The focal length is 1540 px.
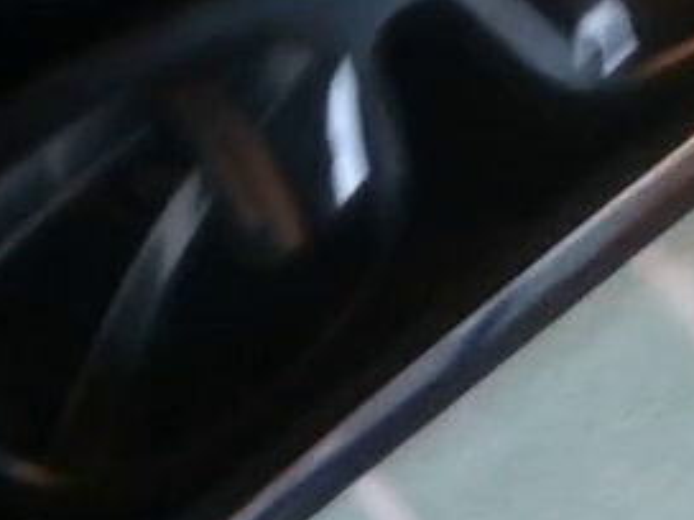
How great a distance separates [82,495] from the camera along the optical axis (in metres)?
0.152

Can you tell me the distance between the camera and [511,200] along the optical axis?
0.164 metres

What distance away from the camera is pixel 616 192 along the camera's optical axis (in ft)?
0.530

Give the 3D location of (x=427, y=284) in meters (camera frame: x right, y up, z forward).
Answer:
(0.008, -0.003, 0.161)

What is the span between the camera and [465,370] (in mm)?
173

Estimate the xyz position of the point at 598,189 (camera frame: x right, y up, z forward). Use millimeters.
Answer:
(26, 7, 161)

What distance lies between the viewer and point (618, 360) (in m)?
0.186

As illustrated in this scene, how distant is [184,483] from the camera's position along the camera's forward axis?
0.153m

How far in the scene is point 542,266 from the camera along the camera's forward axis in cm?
16.1

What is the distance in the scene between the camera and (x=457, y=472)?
0.583 feet

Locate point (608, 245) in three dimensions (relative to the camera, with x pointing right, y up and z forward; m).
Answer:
(0.030, 0.002, 0.176)

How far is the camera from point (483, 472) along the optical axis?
178 mm
